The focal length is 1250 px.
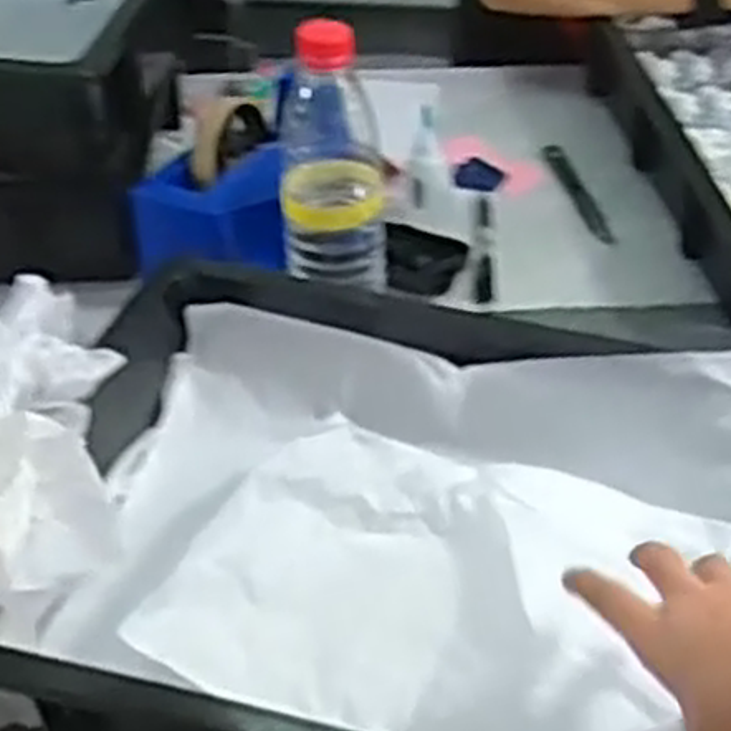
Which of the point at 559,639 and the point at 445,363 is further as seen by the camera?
the point at 445,363

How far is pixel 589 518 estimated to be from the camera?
0.696m

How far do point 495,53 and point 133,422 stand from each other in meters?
0.777

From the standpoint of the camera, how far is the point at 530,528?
67.4cm

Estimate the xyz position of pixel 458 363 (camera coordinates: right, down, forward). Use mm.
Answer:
(57, -1, 753)

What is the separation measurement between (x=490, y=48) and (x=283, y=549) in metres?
0.854

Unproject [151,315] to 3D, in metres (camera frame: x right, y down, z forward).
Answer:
(-0.130, -0.031, 0.799)

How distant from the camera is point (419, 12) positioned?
2260mm

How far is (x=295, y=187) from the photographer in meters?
0.834

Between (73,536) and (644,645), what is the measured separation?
0.255 m

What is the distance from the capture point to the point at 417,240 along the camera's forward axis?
3.073 feet

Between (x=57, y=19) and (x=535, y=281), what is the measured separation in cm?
44.8

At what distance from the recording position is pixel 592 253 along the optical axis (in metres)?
0.938

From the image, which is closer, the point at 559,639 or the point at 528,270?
the point at 559,639

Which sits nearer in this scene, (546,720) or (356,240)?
(546,720)

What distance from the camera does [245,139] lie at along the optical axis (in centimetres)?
90.1

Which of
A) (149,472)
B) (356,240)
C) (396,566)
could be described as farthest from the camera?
(356,240)

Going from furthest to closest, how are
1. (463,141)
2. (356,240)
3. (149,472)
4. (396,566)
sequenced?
(463,141)
(356,240)
(149,472)
(396,566)

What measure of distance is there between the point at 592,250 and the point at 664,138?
0.101m

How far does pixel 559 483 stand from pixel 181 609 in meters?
0.225

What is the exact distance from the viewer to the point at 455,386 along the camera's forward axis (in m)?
0.752

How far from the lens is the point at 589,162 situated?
1028 mm

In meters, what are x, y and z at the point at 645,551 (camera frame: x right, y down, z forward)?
(0.128, 0.085, 0.564)
